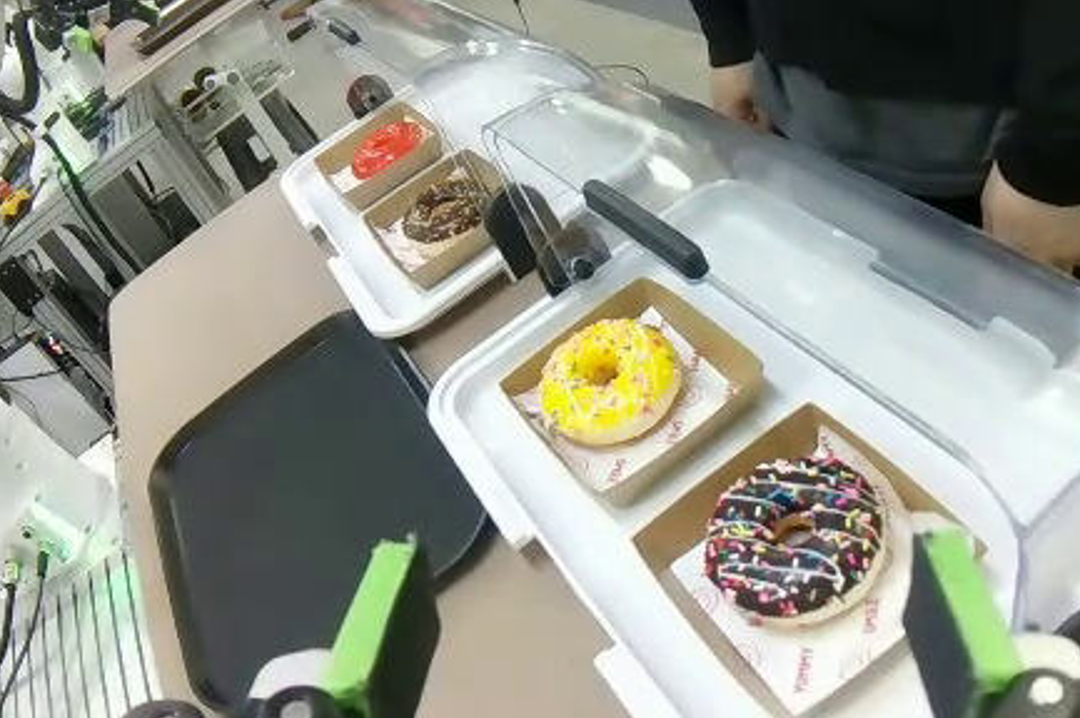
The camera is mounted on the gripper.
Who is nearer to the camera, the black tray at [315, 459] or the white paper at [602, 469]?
The white paper.
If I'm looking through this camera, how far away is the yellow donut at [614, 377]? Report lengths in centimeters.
About 59.2 centimeters.
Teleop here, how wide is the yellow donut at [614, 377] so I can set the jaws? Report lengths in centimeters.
About 9.1 centimeters.
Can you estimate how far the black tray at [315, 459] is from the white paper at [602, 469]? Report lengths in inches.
About 10.2 inches.
